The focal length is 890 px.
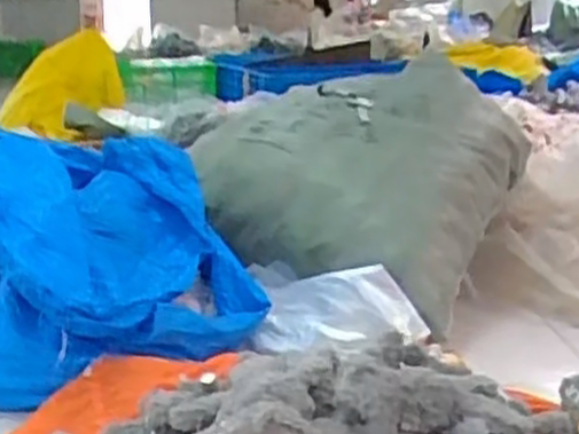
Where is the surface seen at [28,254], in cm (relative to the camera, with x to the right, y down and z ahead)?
(-48.1, 7.0, 161.7)

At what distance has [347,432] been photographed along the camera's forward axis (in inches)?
40.84

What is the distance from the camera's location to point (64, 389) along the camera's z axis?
1583mm

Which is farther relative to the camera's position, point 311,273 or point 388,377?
point 311,273

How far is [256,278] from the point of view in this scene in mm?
2003

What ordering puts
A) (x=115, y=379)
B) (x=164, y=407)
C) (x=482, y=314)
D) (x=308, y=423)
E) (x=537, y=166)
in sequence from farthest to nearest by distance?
(x=537, y=166)
(x=482, y=314)
(x=115, y=379)
(x=164, y=407)
(x=308, y=423)

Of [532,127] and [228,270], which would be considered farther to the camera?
[532,127]

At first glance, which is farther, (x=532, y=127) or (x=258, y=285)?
(x=532, y=127)

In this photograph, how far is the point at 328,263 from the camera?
6.760 ft

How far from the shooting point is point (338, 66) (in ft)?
9.617

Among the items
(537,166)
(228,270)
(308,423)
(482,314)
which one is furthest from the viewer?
(537,166)

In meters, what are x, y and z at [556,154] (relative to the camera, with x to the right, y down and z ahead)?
(0.827, -0.195, 2.802)

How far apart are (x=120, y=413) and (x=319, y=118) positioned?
0.848 meters

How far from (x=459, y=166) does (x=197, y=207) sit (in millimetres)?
611

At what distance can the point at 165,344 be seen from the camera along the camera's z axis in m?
1.684

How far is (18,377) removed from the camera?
1672 mm

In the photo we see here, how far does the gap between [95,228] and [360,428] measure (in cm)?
90.8

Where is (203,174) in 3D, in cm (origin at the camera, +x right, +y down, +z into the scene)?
(-21.0, -10.4, 216.8)

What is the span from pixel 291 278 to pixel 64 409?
0.661 meters

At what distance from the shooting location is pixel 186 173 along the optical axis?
6.441 ft

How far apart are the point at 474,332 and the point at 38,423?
3.320 feet

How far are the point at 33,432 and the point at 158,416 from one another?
366 mm

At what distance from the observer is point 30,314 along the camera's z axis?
1646 millimetres
